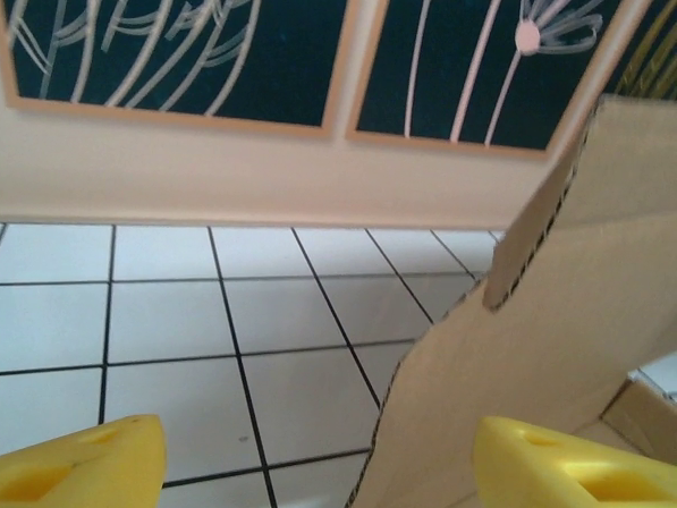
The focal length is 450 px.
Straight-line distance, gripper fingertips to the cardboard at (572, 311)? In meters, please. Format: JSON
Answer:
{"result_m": 0.148}
